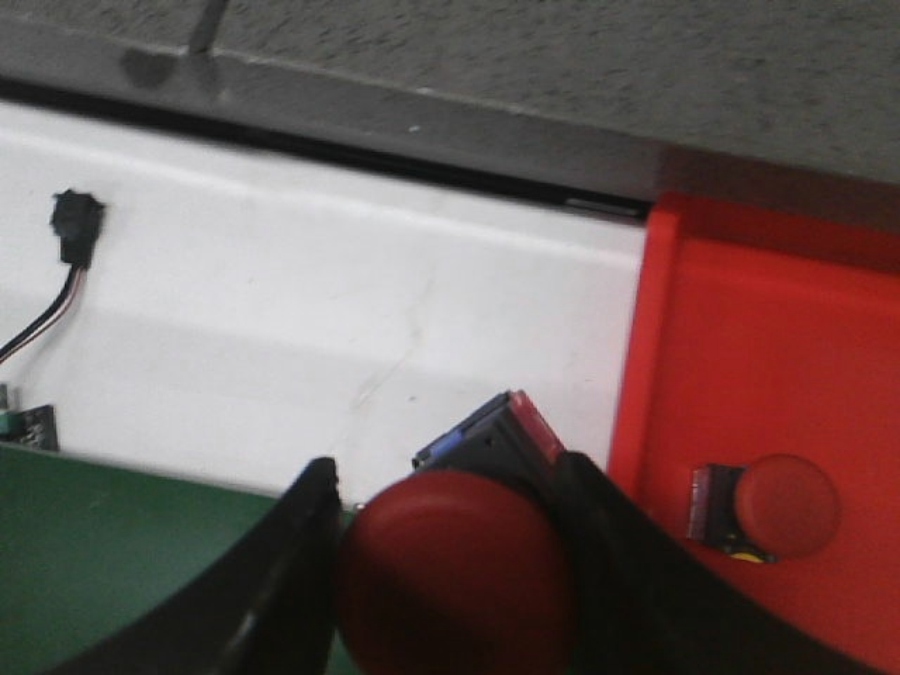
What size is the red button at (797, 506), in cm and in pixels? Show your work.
True size ≈ 3.6 cm
Edge pixels: (736, 506), (838, 506)
Apparent size = 838 - 736 = 102 px
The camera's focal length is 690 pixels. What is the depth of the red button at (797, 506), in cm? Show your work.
Distance = focal length * true size / apparent size = 690 * 3.6 / 102 = 24.4 cm
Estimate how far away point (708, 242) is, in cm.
36.3
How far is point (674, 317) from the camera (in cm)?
35.4
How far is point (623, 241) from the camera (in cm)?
36.9
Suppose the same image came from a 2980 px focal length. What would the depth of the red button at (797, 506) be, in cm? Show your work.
Distance = focal length * true size / apparent size = 2980 * 3.6 / 102 = 105.2 cm
